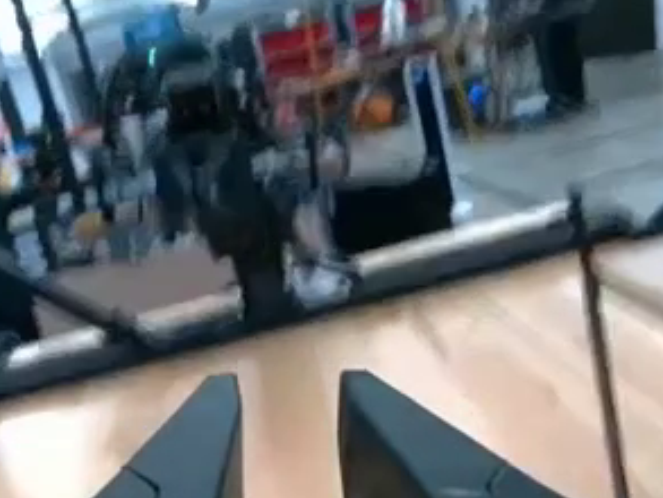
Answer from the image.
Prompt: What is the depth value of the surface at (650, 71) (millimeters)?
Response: 5553 mm

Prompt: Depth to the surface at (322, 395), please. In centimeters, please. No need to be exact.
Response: 59 cm

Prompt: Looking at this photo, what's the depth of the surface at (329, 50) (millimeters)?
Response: 4648 mm

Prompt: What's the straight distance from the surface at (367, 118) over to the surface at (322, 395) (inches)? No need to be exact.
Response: 171 in

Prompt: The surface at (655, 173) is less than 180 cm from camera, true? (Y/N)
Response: N

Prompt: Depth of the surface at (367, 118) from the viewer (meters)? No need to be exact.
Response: 4.83 m

